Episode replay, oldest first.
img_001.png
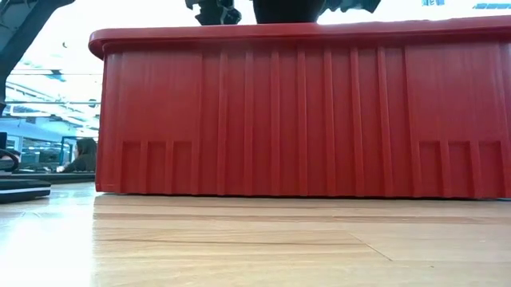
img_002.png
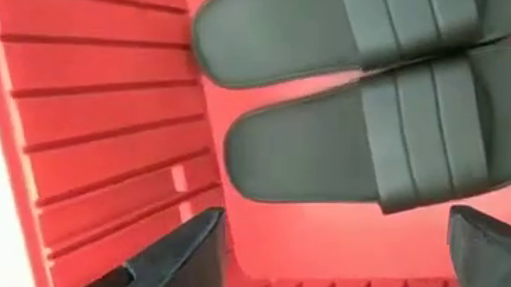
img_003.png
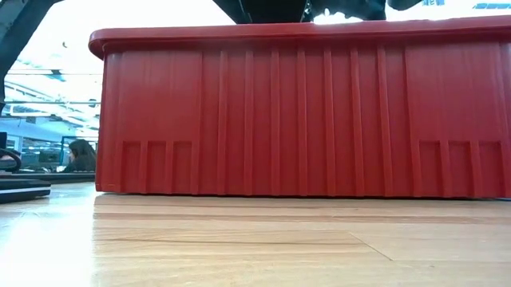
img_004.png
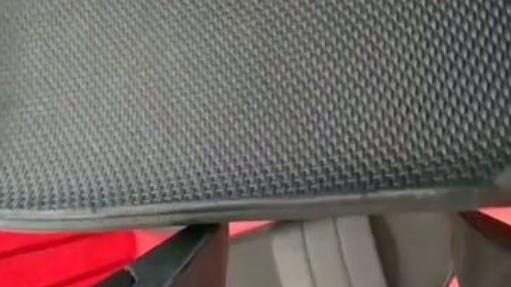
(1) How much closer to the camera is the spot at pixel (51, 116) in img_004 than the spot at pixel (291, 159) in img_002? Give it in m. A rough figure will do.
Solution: 0.26 meters.
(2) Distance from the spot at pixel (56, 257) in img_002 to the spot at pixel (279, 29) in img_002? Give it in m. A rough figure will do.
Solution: 0.22 meters.
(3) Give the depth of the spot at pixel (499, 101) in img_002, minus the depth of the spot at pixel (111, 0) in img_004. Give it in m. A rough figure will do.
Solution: 0.19 meters.
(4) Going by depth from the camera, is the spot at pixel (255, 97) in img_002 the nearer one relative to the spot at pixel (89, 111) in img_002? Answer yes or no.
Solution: No.
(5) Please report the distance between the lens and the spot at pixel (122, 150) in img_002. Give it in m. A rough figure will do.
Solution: 0.33 meters.
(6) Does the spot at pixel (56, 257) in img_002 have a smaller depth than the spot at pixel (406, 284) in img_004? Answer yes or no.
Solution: Yes.
